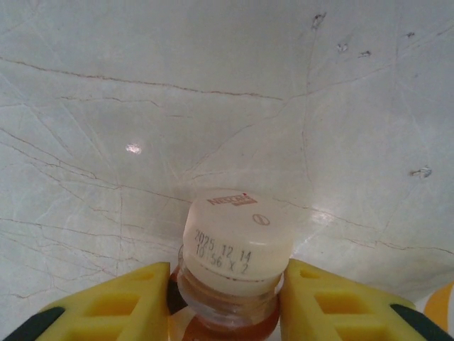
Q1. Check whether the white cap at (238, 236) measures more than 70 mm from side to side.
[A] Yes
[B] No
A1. [B] No

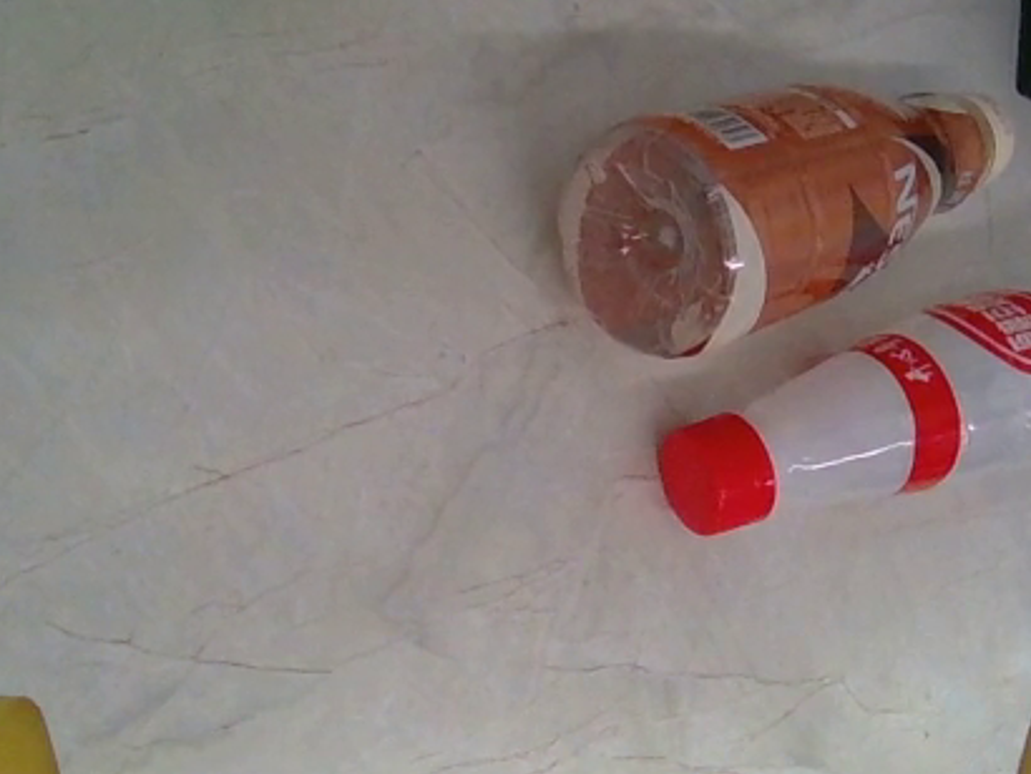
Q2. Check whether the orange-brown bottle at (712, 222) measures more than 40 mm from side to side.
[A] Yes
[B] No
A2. [A] Yes

